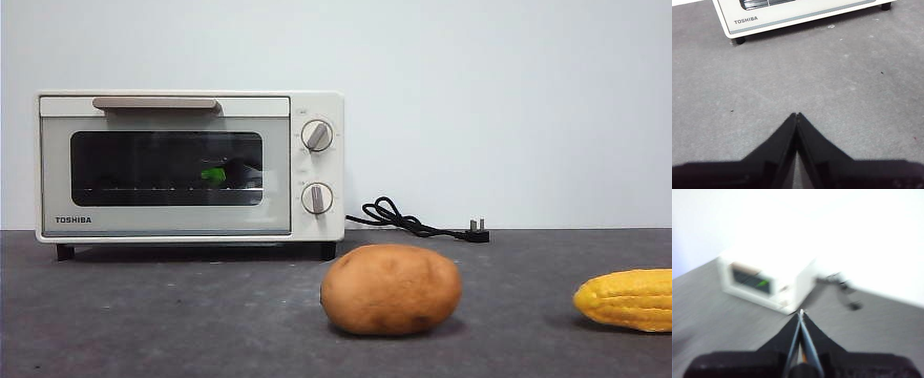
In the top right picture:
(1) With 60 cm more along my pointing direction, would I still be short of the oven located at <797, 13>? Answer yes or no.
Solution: no
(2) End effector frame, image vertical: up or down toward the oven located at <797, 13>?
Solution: up
